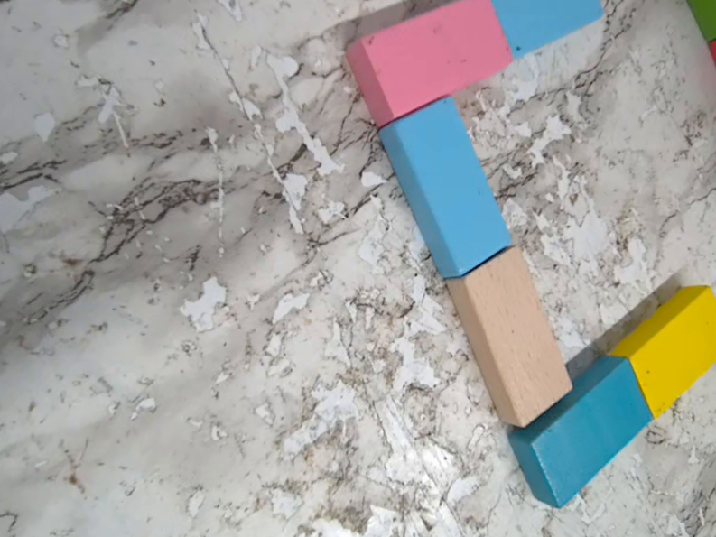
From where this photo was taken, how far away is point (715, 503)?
29.0 centimeters, roughly.
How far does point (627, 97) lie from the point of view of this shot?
Its depth is about 28.0 centimeters.
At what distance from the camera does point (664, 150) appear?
Estimated at 28.8 centimeters.
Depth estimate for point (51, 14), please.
18.9 centimeters.
